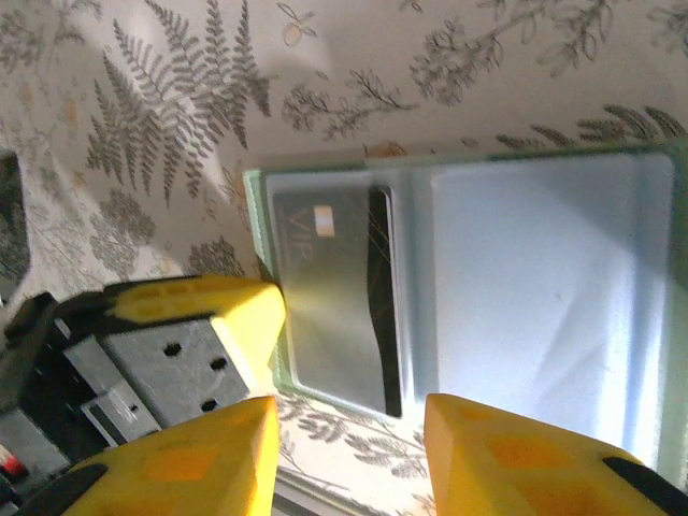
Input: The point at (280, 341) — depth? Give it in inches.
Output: I'd say 7.6 in.
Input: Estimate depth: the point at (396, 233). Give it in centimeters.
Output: 14.2 cm, roughly.
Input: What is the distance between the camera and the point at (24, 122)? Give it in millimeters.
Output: That's 296 mm.
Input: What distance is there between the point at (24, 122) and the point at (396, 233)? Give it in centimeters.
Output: It's about 30.5 cm.
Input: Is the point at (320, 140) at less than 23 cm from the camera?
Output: Yes.
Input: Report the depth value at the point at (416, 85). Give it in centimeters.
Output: The depth is 14.1 cm.
